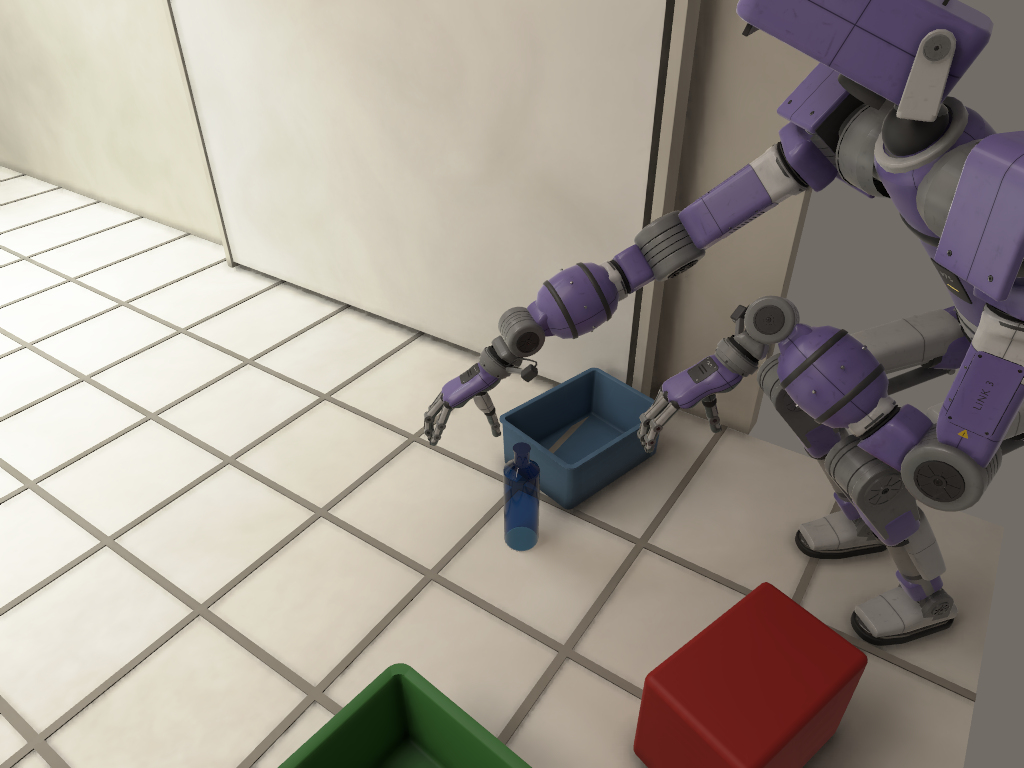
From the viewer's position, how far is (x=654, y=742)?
1.04 metres

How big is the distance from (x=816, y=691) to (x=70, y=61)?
305.9 centimetres

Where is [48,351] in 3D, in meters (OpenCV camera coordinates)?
(-1.321, -0.093, 2.070)

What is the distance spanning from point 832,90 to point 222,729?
1.31m

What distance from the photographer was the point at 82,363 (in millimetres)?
2018

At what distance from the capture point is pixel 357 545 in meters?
1.47

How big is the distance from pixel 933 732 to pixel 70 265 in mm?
2772

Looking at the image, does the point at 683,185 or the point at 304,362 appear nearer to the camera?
the point at 683,185

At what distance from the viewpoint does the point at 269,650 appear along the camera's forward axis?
126.7 cm

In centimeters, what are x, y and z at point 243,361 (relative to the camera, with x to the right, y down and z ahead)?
(-74.6, -6.3, 201.9)

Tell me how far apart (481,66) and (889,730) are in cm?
146.3

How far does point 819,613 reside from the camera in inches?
52.22

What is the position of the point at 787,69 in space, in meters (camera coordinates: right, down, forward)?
(0.500, -0.571, 1.318)

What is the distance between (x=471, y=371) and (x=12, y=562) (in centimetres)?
99.9

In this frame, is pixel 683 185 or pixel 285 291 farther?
pixel 285 291

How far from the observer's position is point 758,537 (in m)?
1.48

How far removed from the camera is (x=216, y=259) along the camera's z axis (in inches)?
100.95

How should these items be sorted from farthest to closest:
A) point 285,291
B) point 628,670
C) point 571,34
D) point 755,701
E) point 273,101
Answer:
point 285,291 → point 273,101 → point 571,34 → point 628,670 → point 755,701

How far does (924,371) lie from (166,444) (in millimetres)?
1608

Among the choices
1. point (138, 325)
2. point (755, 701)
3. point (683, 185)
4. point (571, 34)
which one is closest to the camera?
point (755, 701)

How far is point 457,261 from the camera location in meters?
1.90

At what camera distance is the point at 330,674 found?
4.017 feet

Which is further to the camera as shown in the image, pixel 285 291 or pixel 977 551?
pixel 285 291
